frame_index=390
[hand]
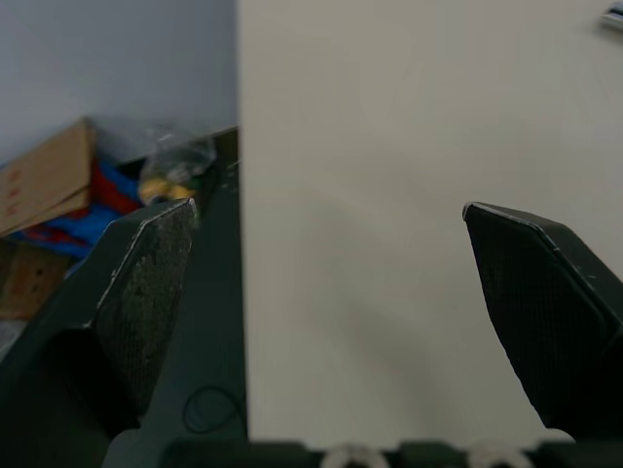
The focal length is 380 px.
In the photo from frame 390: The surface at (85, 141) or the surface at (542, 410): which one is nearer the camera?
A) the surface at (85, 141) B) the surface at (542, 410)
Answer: B)
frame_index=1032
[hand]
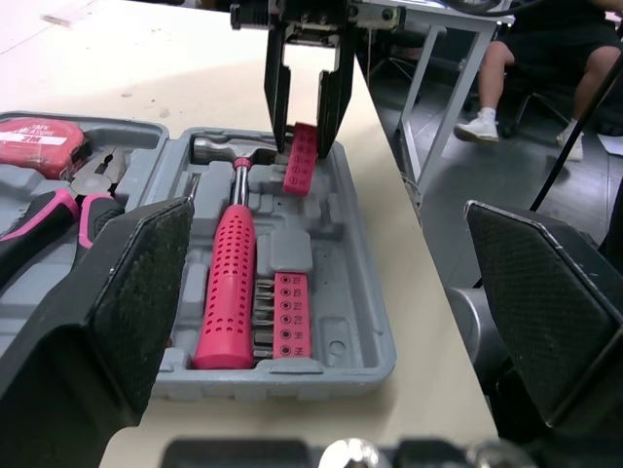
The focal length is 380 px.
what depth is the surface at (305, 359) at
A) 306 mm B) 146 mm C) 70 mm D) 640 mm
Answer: B)
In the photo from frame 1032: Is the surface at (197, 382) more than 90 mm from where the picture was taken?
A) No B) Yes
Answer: B)
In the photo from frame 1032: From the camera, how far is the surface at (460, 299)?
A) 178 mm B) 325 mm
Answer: B)
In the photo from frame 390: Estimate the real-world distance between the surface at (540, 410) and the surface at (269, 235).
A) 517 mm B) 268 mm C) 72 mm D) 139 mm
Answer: D)
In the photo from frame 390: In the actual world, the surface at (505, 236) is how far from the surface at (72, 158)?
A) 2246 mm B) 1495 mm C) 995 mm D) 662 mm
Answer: C)
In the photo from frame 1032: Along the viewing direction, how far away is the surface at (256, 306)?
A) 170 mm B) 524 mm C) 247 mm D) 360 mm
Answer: A)
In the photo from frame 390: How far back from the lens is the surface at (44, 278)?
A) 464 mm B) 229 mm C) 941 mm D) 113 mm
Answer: C)
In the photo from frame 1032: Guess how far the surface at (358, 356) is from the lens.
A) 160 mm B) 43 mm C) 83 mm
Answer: A)
